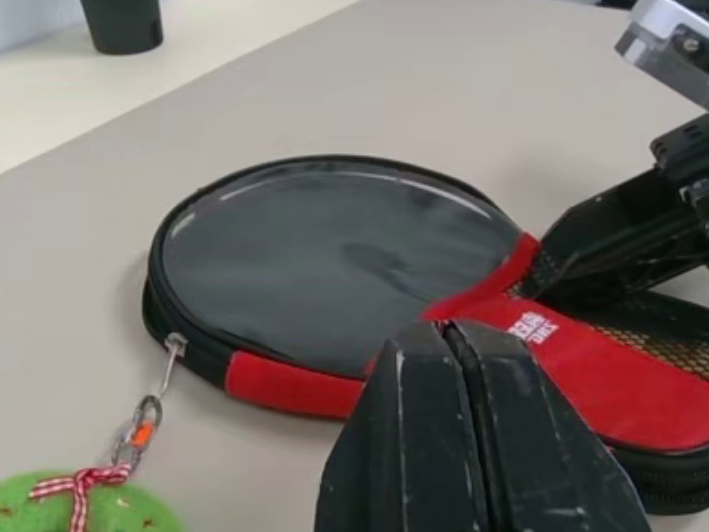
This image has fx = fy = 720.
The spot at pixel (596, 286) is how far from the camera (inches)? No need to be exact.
Estimated at 12 inches.
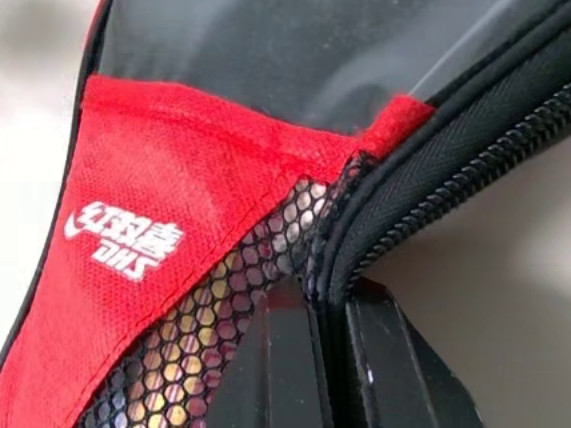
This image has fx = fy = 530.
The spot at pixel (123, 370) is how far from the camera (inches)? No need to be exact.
Estimated at 4 inches.
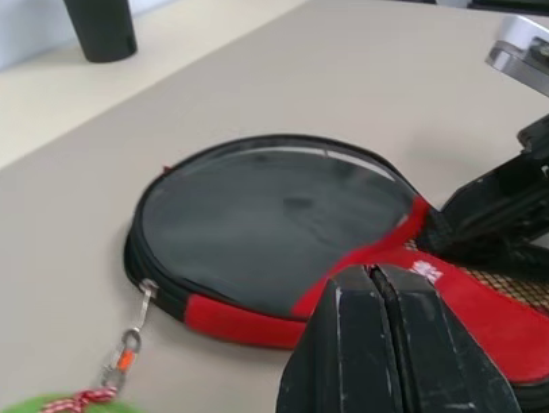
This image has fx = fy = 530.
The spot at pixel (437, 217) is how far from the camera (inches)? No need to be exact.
Estimated at 12 inches.
